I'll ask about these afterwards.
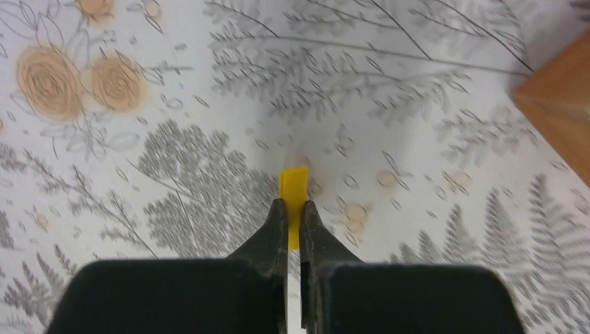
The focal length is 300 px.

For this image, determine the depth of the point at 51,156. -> around 17.9 centimetres
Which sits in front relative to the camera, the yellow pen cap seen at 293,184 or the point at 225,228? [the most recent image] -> the yellow pen cap seen at 293,184
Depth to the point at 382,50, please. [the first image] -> around 13.0 centimetres
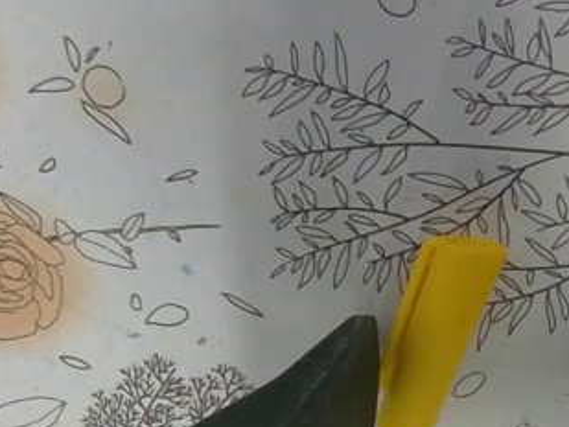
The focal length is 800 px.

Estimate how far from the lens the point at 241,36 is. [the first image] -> around 13.8 centimetres
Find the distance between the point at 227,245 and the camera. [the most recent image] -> around 15.7 centimetres
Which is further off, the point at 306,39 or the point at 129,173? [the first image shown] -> the point at 129,173
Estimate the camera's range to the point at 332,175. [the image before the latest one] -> around 15.3 centimetres
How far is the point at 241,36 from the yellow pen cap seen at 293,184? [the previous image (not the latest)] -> around 7.2 centimetres
